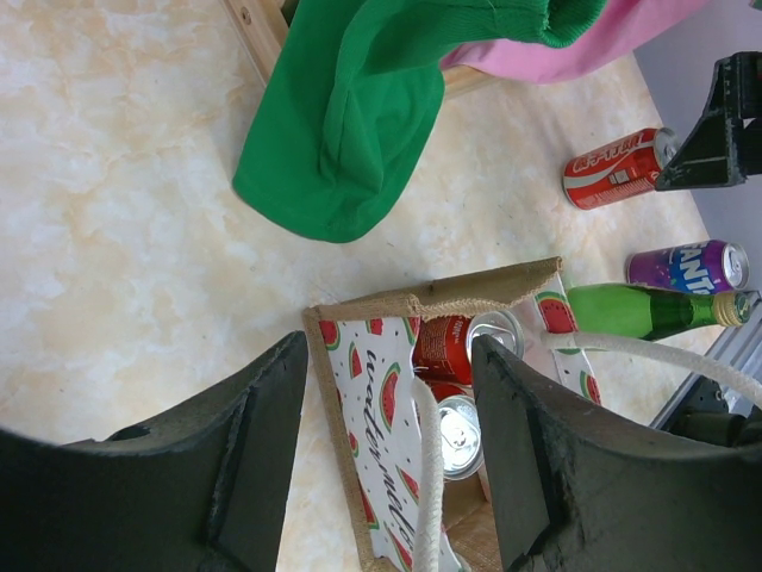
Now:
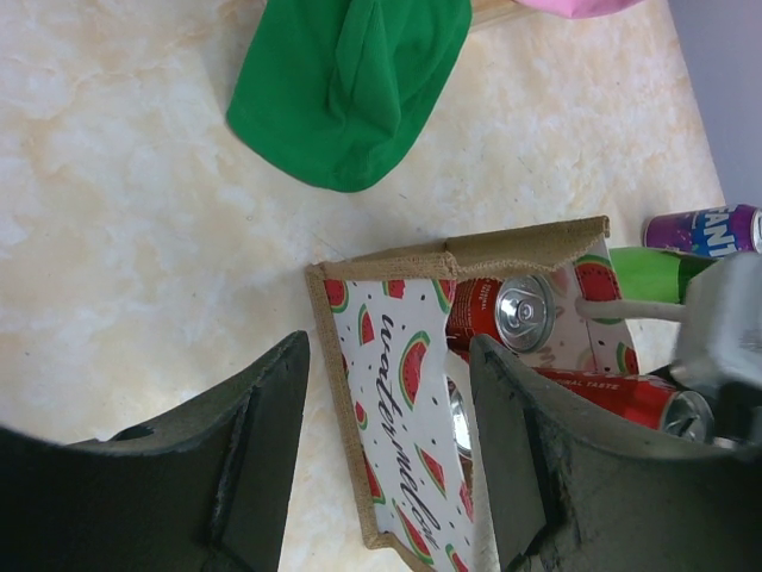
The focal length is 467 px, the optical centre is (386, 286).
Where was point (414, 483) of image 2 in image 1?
[399, 503]
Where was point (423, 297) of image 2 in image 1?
[396, 333]
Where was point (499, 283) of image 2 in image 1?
[467, 319]
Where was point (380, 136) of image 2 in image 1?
[367, 193]
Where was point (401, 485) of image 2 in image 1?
[389, 506]
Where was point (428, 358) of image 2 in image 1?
[399, 385]
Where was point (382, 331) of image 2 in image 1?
[368, 365]
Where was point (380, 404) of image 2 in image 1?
[367, 431]
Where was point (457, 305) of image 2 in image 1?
[432, 340]
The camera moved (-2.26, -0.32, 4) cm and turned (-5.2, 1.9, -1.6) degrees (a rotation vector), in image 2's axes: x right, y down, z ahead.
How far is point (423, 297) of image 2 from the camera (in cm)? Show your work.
Match in image 1: (396, 333)
Lens distortion: small
Corrected for the turn = (396, 333) rotated by (5.2, -1.9, 1.6) degrees = (380, 291)
Disparity in x = 380 - 423 = -43 px
Pixels from centre = 380 - 386 = -6 px
Depth = (focal length * move right - pixels from centre * move ahead) / disparity = (467 * (-2.26) - (-6) * 4) / (-43) = (-1055.42 - (-24)) / (-43) = -1031.42 / (-43) = 24.0 cm
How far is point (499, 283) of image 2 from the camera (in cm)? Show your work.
Match in image 1: (467, 319)
Lens distortion: small
Corrected for the turn = (467, 319) rotated by (5.2, -1.9, 1.6) degrees = (451, 279)
Disparity in x = 451 - 499 = -48 px
Pixels from centre = 451 - 386 = 65 px
Depth = (focal length * move right - pixels from centre * move ahead) / disparity = (467 * (-2.26) - 65 * 4) / (-48) = (-1055.42 - 260) / (-48) = -1315.42 / (-48) = 27.4 cm
